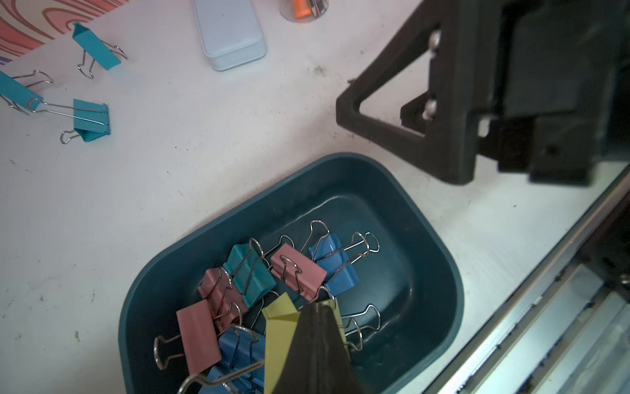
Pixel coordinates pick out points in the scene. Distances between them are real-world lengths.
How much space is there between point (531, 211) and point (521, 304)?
92mm

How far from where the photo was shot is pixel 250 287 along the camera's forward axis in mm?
204

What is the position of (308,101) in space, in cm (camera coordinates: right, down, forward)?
(-1.0, -11.8, 30.4)

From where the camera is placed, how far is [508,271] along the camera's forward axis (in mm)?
218

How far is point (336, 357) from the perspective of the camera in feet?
0.215

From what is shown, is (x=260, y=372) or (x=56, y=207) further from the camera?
(x=56, y=207)

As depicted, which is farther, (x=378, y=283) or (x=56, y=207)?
(x=56, y=207)

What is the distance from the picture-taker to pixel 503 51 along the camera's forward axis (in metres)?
0.071

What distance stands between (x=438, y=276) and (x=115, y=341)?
12.27 inches

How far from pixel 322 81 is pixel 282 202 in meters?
0.194

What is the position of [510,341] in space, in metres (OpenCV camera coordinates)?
(0.176, 0.125, 0.198)

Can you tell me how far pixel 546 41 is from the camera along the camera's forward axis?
0.062m

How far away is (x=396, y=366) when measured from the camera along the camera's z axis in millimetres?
154

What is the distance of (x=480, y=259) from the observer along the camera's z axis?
22.3 cm

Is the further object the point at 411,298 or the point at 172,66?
the point at 172,66

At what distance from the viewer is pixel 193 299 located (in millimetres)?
219

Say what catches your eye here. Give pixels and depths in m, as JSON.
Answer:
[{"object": "storage box", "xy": [163, 273], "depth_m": 0.183}]

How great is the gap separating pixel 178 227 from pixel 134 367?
131 mm
